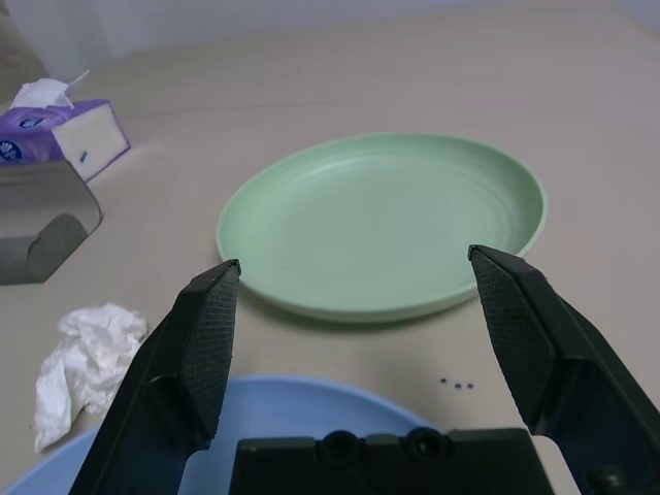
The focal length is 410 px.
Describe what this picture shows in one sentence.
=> A black two-fingered gripper is over a pale surface holding an empty light green plate, part of a blue rounded object, a crumpled white tissue, a purple and white tissue pack and a grey object at the left edge.
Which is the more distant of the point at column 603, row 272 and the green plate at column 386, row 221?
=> It's the green plate at column 386, row 221.
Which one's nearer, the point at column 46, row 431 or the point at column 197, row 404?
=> That's the point at column 197, row 404.
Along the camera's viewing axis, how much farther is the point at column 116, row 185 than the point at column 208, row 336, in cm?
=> Something like 30.4 cm.
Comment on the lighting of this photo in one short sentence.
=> The lighting is soft and fairly even, with only gentle shadows.
